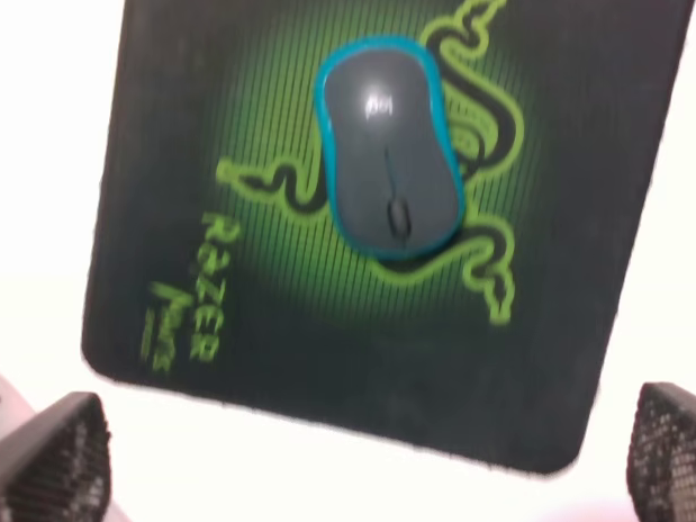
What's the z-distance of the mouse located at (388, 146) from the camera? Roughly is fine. 28 cm.
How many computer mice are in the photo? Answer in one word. One
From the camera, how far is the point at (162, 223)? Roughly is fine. 32 cm.
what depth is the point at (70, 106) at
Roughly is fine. 32 cm.
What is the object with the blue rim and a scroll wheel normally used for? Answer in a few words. Moving a computer's cursor
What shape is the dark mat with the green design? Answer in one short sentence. It is a rectangle with rounded corners.
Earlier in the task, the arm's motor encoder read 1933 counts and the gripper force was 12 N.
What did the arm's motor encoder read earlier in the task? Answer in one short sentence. The motor encoder read 1933 counts.
